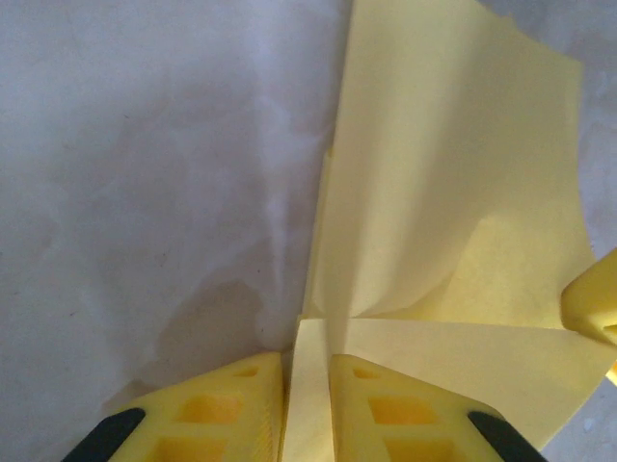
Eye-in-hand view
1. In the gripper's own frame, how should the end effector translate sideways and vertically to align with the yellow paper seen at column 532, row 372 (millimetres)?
86mm to the right; 38mm down
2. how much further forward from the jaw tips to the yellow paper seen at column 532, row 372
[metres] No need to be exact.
0.04m
